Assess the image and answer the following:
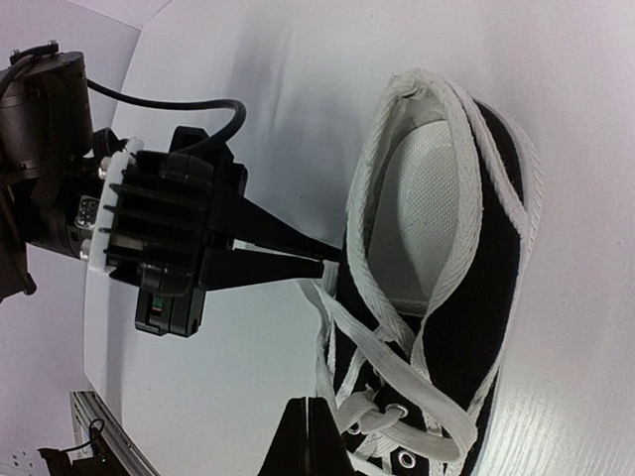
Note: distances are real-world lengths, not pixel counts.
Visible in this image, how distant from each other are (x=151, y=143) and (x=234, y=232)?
0.33 m

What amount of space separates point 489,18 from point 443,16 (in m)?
0.03

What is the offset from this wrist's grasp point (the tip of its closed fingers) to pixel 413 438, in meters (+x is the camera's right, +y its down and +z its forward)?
(0.036, 0.017, 0.008)

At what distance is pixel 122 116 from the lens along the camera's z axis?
1.656 ft

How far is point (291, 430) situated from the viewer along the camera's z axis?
0.07 meters

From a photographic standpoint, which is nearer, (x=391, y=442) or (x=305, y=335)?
(x=391, y=442)

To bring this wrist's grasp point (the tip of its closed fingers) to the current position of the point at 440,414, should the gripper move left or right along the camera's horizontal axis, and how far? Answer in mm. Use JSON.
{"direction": "right", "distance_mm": 41}

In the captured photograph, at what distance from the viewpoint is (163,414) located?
0.32 m

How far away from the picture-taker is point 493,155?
88mm

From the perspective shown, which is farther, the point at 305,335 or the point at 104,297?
the point at 104,297

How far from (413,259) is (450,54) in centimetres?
12.6

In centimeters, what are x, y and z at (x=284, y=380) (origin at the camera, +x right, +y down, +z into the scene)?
(-1.8, 9.7, 22.1)

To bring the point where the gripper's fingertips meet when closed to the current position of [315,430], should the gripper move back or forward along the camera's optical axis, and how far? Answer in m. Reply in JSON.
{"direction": "back", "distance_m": 0.021}

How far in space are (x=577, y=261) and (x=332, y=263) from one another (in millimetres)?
120

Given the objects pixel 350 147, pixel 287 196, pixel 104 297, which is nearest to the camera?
pixel 350 147

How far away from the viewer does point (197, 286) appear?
14.5 centimetres

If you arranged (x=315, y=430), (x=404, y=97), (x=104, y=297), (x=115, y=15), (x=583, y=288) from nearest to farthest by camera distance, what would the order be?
(x=315, y=430) < (x=404, y=97) < (x=583, y=288) < (x=104, y=297) < (x=115, y=15)

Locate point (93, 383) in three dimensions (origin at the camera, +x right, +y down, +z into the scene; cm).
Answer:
(-39.6, 26.4, 49.8)

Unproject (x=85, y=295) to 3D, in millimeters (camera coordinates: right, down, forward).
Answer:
(-421, 106, 539)

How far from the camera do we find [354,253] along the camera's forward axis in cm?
11.7

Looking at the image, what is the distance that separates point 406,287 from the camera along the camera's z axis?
140mm

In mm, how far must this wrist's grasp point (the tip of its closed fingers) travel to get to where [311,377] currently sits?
120

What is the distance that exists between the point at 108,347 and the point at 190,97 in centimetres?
38.3

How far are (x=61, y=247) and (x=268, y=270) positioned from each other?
125 mm

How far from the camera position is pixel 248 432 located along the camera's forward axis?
0.24 m

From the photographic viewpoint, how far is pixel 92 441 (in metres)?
0.43
